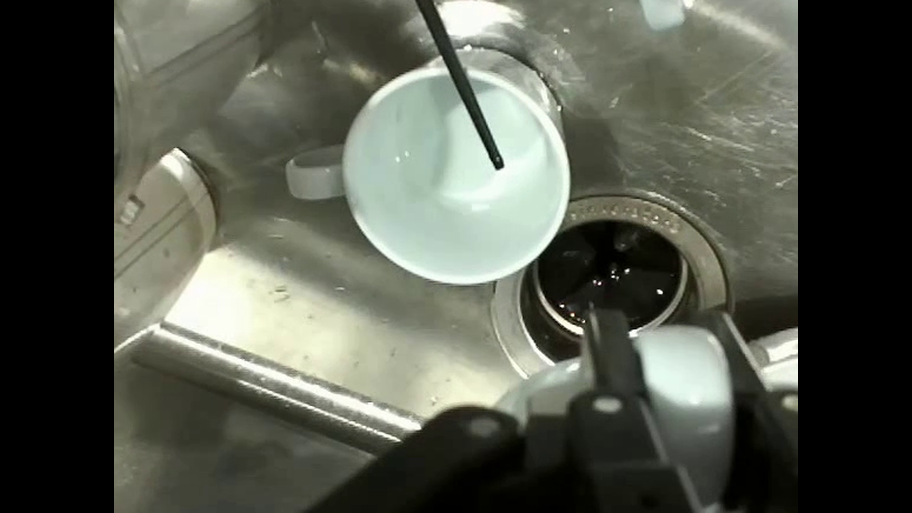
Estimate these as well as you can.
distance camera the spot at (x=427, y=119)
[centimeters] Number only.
33.6
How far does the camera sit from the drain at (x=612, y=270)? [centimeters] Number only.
44.2
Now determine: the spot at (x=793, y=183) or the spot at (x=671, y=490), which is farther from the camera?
spot at (x=793, y=183)
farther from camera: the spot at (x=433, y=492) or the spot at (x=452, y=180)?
spot at (x=452, y=180)
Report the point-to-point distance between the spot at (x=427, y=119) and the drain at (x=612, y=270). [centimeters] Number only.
15.2
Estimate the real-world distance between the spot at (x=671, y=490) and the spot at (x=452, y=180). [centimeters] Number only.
25.8
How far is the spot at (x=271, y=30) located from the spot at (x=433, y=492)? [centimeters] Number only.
32.2
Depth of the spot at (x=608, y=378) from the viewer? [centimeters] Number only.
13.6
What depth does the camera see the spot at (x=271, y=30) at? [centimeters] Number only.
39.1
